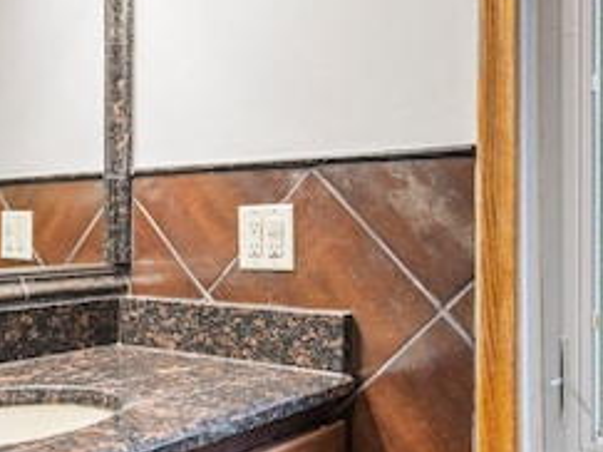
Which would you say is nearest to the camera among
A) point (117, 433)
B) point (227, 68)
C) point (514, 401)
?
point (117, 433)

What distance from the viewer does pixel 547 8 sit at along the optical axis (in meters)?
1.32

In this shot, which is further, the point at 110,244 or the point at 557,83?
the point at 110,244

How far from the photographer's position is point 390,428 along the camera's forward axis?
1.38 m

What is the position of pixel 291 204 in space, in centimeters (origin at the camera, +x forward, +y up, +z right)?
(147, 4, -3)

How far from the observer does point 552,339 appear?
1311 millimetres

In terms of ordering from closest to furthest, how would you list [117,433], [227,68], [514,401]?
[117,433] < [514,401] < [227,68]

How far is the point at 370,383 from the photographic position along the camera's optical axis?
1.40 meters

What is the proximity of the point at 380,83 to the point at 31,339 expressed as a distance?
828mm

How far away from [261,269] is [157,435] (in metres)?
0.56

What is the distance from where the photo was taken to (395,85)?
138cm

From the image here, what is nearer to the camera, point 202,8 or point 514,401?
point 514,401

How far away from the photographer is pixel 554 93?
1314mm

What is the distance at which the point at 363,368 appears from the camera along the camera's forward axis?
4.60ft

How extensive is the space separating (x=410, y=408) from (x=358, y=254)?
28 cm

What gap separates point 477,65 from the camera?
51.3 inches

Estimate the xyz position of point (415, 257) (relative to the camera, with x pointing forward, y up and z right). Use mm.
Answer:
(1352, -54, 188)

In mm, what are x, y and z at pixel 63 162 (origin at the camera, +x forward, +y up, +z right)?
(1606, 137, -520)

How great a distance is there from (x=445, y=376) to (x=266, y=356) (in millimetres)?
335

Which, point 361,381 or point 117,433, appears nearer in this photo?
point 117,433

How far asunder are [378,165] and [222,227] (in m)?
0.35

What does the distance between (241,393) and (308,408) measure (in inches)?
5.1

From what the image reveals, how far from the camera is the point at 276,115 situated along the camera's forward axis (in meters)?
1.49
